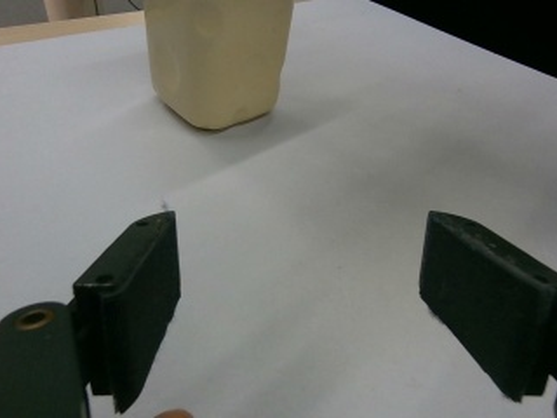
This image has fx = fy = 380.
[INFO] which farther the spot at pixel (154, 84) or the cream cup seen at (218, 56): the spot at pixel (154, 84)
